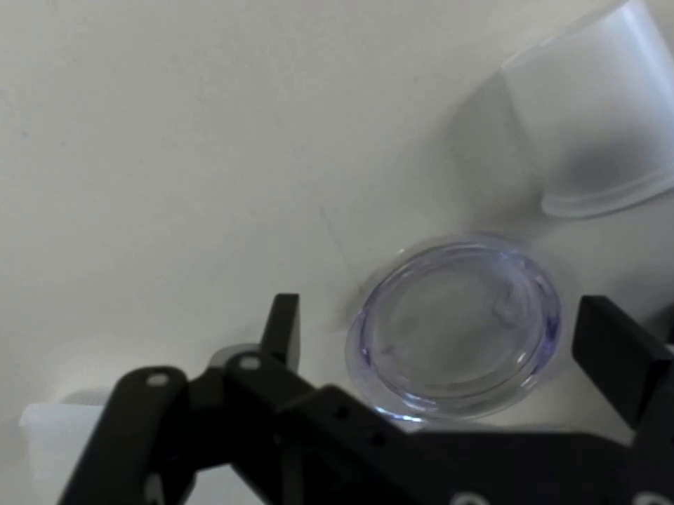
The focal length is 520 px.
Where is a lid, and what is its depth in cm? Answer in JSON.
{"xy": [455, 330], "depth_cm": 20.3}
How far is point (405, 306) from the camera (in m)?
0.197
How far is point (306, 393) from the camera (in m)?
0.098
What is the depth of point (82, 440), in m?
0.191
